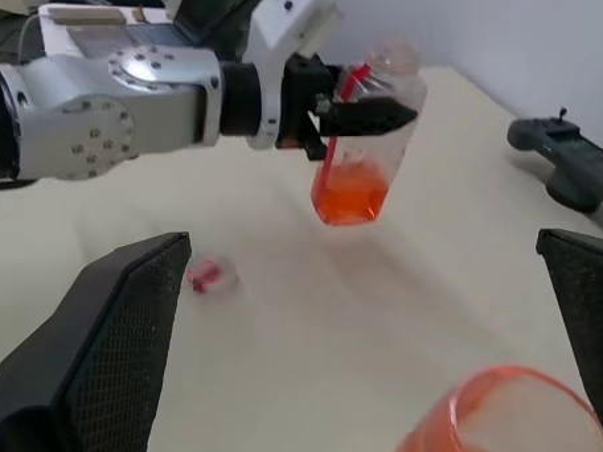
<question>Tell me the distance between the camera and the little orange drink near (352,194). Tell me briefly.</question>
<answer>About 40.3 cm.</answer>
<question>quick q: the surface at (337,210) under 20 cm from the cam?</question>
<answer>no</answer>
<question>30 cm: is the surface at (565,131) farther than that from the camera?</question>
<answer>yes</answer>
